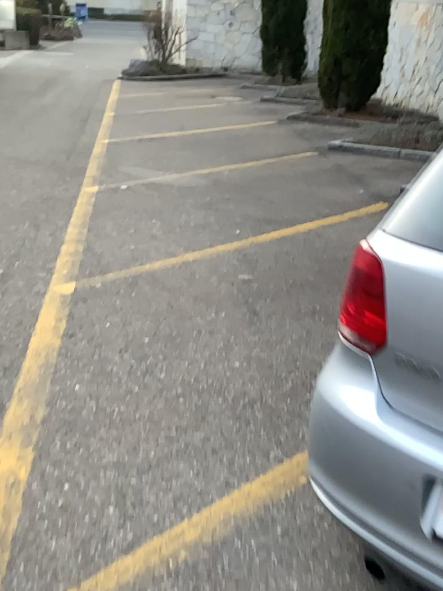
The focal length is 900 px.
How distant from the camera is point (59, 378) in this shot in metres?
3.82

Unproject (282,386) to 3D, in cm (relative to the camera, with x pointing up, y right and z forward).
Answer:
(-38, 26, 377)

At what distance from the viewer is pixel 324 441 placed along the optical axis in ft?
7.06

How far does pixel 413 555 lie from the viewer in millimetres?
2085

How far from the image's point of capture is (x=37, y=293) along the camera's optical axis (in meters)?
4.86

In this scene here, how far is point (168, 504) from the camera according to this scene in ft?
9.37

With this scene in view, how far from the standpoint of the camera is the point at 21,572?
2493mm

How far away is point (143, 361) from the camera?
13.2ft

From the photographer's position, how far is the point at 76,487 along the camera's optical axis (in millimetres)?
2953

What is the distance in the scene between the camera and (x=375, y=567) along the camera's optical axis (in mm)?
2529
